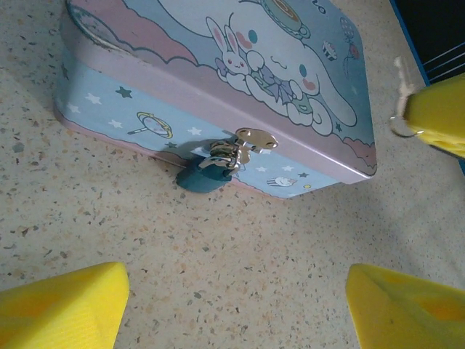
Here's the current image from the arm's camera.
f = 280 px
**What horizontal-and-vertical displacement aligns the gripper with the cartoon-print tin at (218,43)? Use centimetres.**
It needs 0.8 centimetres left and 6.8 centimetres up.

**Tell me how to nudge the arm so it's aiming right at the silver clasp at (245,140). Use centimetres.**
That's 0.4 centimetres right and 2.6 centimetres up.

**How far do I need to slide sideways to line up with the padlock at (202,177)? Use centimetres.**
About 1.9 centimetres left.

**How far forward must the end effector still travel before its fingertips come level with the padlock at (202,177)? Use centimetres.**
Roughly 7.2 centimetres.

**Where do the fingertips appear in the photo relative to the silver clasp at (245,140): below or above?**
The fingertips appear below the silver clasp at (245,140) in the photo.

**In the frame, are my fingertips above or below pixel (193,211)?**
In the frame, the fingertips are below pixel (193,211).

